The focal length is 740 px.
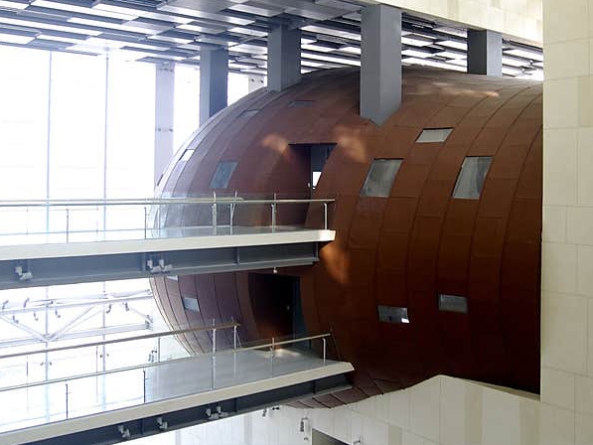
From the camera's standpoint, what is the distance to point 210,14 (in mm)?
24497

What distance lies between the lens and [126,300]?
33079mm

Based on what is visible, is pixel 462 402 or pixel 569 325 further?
pixel 462 402

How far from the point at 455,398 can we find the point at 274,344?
16.7 ft

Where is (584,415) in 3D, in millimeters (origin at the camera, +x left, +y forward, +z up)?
(-5713, 14381, -3837)

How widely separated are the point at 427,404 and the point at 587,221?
7.18 metres

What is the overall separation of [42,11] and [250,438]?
17.1 m

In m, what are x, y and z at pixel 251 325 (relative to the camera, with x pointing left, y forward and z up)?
(1.34, 22.65, -3.11)

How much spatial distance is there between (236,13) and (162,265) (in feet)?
33.0

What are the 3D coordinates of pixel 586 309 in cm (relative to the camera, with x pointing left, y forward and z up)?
(-575, 1431, -173)

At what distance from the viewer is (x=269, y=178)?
22.5 metres

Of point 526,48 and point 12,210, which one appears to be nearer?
point 12,210

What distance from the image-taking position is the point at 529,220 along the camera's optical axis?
15.9 meters

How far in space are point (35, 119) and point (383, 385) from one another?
25165 millimetres

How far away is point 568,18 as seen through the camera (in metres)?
14.6

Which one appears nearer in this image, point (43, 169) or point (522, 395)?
point (522, 395)

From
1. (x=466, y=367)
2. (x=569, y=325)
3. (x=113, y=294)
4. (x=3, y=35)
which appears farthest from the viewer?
(x=113, y=294)

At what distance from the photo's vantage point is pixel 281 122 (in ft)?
78.0

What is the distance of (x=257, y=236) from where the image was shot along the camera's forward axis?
19360mm

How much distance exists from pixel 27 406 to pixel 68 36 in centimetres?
1737

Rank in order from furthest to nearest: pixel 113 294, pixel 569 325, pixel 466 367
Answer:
pixel 113 294
pixel 466 367
pixel 569 325

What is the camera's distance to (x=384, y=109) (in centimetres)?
2140

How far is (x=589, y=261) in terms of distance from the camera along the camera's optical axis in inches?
561
